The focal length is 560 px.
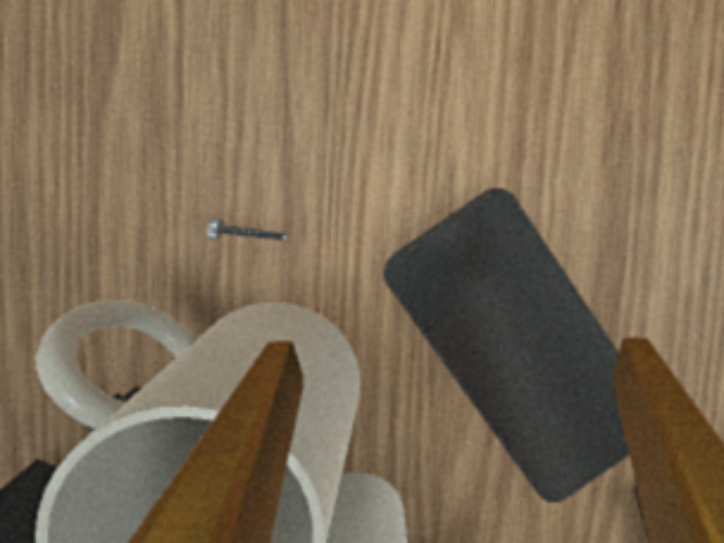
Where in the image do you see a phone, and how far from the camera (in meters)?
(515, 341), 0.257 meters

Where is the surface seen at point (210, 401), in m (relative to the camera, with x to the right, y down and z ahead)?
(-0.041, 0.036, 0.176)

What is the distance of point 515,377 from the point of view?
260 millimetres

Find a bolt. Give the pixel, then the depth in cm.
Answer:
(220, 229), 26.0 cm

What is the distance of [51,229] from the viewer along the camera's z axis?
0.274 m

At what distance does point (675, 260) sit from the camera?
0.815 feet

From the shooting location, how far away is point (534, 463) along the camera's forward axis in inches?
10.59

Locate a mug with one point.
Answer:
[155,448]

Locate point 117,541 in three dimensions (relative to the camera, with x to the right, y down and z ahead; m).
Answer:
(-0.077, 0.087, 0.213)

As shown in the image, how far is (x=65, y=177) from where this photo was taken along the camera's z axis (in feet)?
0.880

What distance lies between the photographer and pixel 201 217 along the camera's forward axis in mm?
266

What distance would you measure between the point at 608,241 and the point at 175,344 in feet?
0.637

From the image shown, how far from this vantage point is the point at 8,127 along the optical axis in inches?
10.45

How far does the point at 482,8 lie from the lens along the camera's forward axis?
23.2 cm

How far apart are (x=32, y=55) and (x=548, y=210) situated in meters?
0.235
